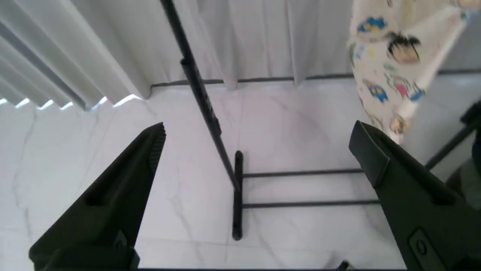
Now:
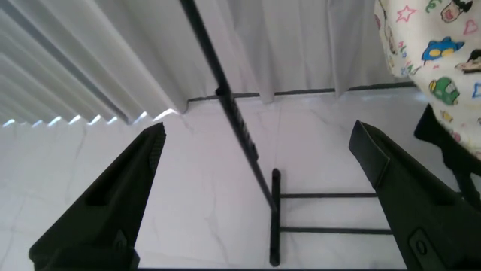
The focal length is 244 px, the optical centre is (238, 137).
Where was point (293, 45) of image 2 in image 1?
[256, 33]
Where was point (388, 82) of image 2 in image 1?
[340, 72]
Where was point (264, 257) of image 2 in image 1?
[227, 232]
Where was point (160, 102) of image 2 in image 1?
[122, 87]
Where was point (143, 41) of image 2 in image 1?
[104, 20]
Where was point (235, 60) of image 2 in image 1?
[200, 45]
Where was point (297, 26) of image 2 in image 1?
[259, 15]
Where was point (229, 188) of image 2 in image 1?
[194, 170]
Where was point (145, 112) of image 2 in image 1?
[105, 98]
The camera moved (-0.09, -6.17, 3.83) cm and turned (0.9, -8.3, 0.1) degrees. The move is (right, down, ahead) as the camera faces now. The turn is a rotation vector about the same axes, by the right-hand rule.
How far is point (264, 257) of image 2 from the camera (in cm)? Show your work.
Same point in image 1: (227, 232)
Lens distortion: small
Corrected for the turn = (227, 232) rotated by (-0.9, 8.3, -0.1) degrees = (263, 237)
Disparity in y = 237 - 257 = -20 px
Pixels from centre = 237 - 137 = 100 px
Depth = (focal length · move down - pixels from centre · move ahead) / disparity = (244 · (-6.17) - 100 · 3.83) / (-20) = (-1505.48 - 383) / (-20) = -1888.48 / (-20) = 94.4 cm
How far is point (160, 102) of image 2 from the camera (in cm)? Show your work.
Same point in image 1: (122, 87)
Lens distortion: small
Corrected for the turn = (122, 87) rotated by (-0.9, 8.3, -0.1) degrees = (163, 94)
Disparity in y = 94 - 102 = -8 px, too small to triangulate
Depth ≈ 149.5 cm
